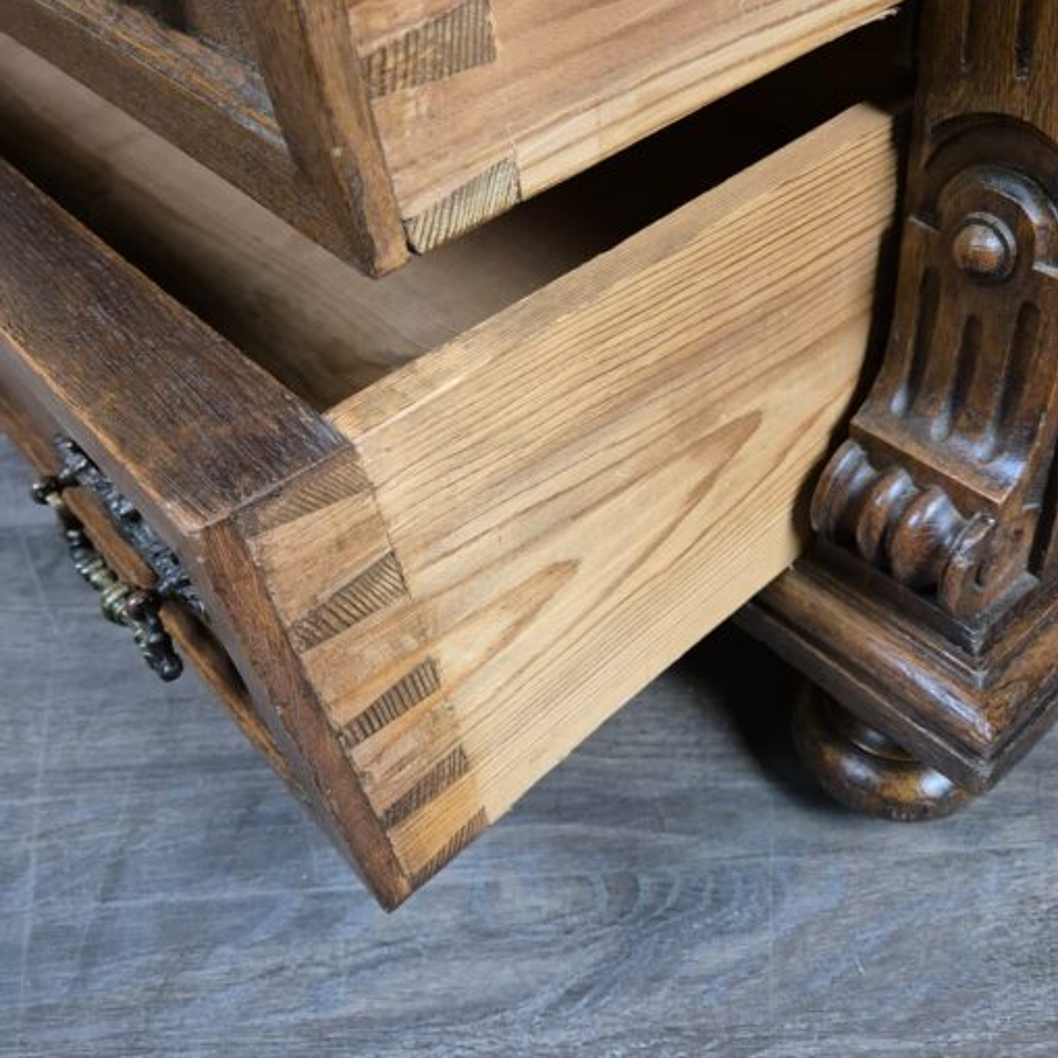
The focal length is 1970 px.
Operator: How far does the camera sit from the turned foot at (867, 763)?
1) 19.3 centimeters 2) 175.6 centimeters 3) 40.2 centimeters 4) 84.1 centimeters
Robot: 4) 84.1 centimeters
